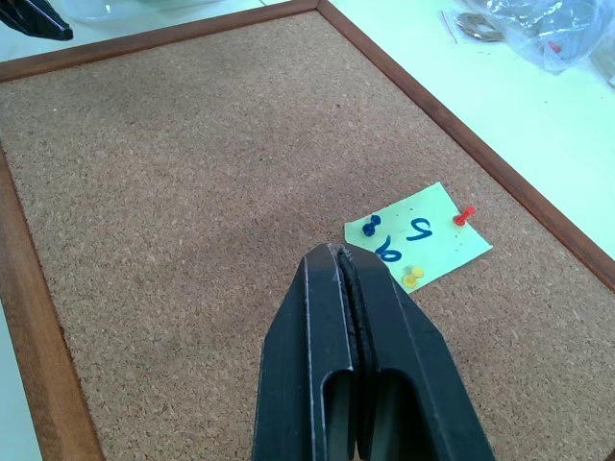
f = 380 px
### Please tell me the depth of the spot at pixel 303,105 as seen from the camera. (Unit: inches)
Its depth is about 10.6 in.

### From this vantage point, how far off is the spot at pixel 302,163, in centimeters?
It's 24.0 cm away.

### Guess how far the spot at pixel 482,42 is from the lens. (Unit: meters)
The spot at pixel 482,42 sits about 0.368 m away.

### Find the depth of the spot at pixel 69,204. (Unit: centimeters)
Roughly 20.7 cm.

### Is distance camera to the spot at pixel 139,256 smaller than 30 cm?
yes

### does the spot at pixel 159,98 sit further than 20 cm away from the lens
yes

